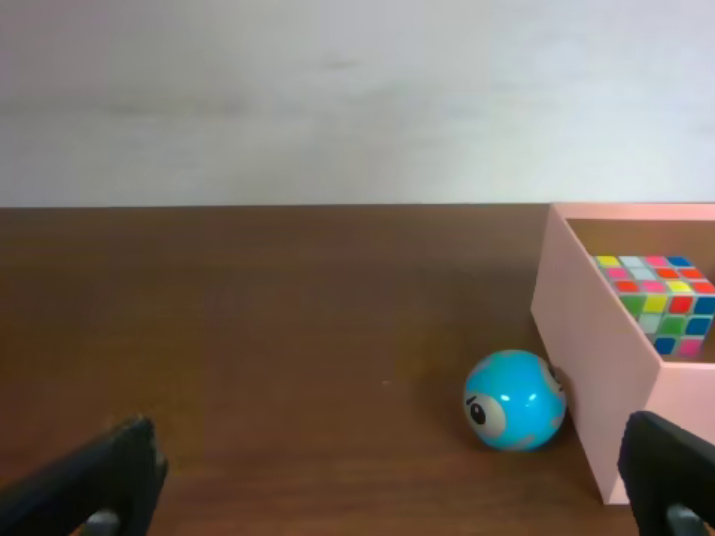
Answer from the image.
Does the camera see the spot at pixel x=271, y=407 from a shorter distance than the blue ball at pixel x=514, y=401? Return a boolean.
false
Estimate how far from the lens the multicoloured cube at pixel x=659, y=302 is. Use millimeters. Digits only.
330
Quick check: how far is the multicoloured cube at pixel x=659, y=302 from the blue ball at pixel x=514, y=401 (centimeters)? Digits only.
15.6
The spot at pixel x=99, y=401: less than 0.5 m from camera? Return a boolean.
true
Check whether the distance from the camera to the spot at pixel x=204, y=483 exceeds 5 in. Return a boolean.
true
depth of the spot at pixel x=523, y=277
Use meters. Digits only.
0.459
